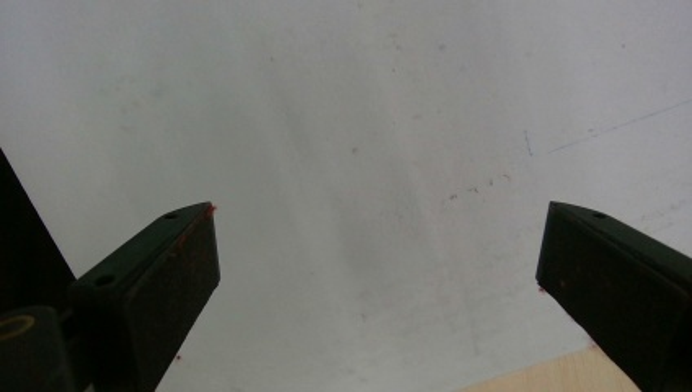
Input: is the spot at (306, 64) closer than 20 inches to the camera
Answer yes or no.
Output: Yes.
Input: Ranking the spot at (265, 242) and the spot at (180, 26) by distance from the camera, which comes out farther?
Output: The spot at (265, 242).
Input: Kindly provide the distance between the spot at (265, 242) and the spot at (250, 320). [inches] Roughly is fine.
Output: 2 inches.
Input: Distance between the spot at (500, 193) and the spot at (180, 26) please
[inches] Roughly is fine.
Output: 8 inches.
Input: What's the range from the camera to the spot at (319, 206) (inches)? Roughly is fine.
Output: 8 inches.
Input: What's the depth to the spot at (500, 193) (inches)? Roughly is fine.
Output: 8 inches.
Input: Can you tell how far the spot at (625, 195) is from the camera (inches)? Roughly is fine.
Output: 8 inches.
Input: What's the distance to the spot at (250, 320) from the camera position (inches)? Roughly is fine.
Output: 9 inches.
